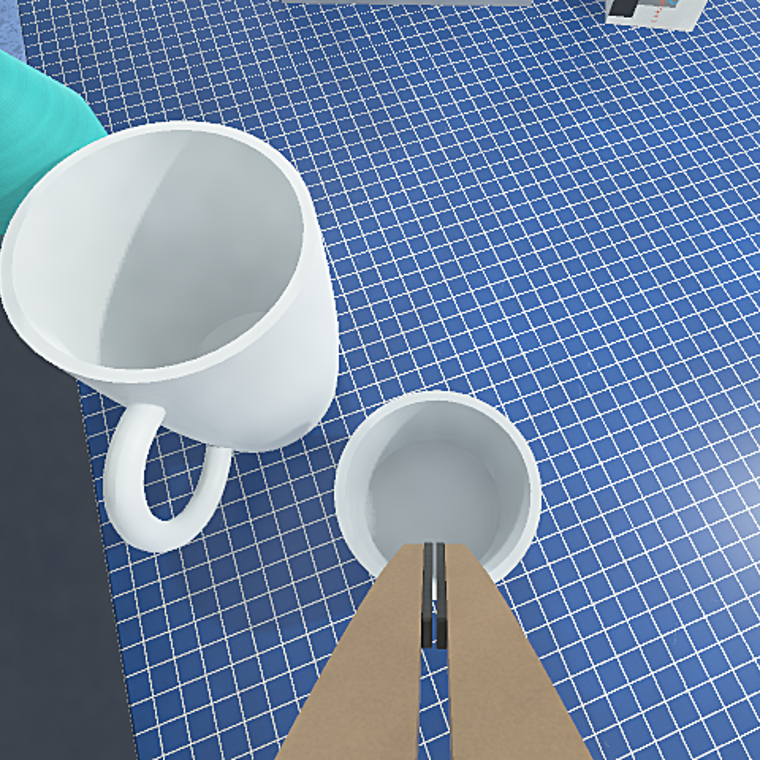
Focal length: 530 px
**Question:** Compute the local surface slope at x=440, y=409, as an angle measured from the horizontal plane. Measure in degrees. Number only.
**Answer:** 86

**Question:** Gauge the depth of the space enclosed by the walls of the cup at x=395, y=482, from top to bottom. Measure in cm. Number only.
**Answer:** 4.5

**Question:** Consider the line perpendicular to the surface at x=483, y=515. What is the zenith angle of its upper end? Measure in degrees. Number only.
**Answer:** 0

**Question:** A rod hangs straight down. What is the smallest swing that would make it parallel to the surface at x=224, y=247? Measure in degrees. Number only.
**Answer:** 4

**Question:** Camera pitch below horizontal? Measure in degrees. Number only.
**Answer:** 69

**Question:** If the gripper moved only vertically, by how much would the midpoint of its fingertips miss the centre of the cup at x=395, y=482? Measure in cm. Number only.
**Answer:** 2.4

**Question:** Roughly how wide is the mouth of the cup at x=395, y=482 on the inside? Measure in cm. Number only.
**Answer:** 6.4

